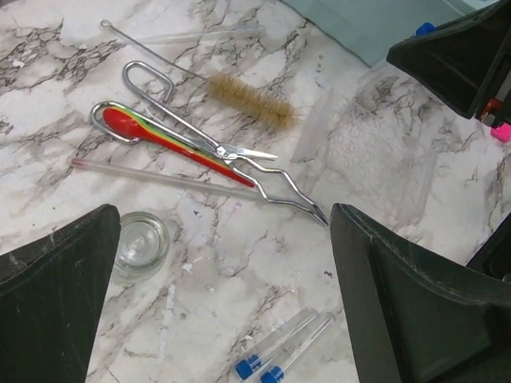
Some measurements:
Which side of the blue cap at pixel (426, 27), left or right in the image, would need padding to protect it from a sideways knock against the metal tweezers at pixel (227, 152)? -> left
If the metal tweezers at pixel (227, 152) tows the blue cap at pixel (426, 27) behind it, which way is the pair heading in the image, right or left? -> left
